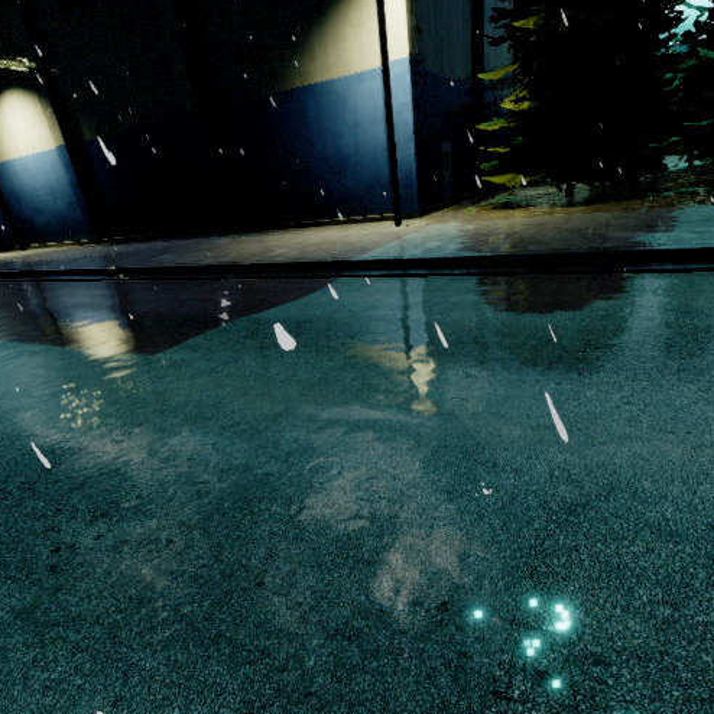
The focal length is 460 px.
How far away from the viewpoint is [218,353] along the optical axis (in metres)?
6.19

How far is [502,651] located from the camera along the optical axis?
6.24 ft

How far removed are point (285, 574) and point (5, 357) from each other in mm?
7159

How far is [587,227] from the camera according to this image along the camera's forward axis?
10.3 metres

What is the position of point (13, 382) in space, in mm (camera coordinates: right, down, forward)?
(-4527, 351, 6128)

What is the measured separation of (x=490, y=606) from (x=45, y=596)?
2427 millimetres

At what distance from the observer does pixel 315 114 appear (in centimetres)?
1934

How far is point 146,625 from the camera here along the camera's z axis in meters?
2.26

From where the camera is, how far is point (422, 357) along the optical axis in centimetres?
515

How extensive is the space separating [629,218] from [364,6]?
1258cm

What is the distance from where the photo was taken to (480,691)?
1756 millimetres

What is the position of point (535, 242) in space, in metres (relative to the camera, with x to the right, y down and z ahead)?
(3.59, -2.28, 9.45)

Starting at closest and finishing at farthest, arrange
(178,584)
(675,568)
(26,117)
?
(675,568) → (178,584) → (26,117)

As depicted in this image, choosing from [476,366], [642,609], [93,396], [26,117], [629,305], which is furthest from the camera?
[26,117]

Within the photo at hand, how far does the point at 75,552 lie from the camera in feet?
9.29

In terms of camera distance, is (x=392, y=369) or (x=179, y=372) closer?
(x=392, y=369)

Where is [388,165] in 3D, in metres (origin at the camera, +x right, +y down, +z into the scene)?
(1.23, -7.44, 18.69)

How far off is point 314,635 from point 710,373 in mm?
3942

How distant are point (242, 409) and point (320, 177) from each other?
697 inches

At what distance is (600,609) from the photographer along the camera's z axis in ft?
6.65

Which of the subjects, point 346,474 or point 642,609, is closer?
point 642,609

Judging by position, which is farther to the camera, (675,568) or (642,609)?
(675,568)

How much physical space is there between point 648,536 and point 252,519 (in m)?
2.29
